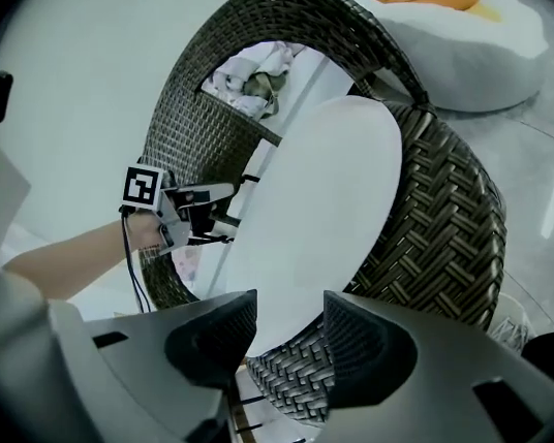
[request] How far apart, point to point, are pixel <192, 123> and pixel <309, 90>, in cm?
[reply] 51.6 centimeters.
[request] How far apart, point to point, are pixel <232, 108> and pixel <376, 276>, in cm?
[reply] 34.6 centimeters.
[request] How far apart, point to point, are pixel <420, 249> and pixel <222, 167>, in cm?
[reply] 35.5 centimeters.
